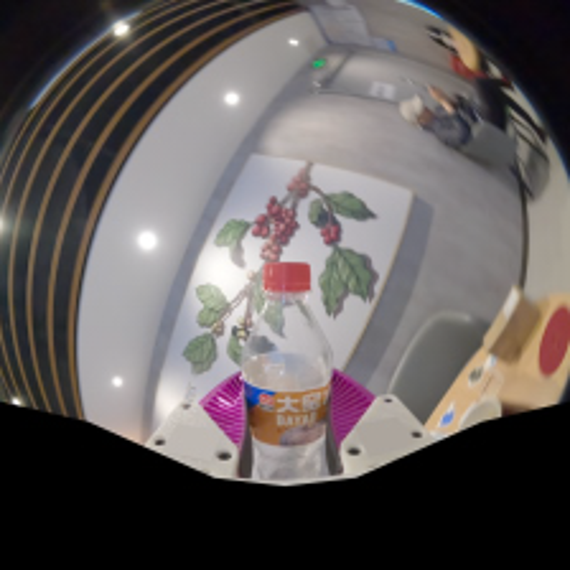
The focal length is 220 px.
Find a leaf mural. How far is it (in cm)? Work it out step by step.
Position in the image: (347, 271)
Opposite edges: (321, 287), (366, 268)
Apparent size = √((366 - 321)² + (287 - 268)²) = 49 px
Actual size ≈ 26.3 cm
Distance = focal length · actual size / apparent size = 220 · 26.3 / 49 = 118.1 cm
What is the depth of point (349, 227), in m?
1.189
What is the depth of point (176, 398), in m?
1.510
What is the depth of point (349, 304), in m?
1.140
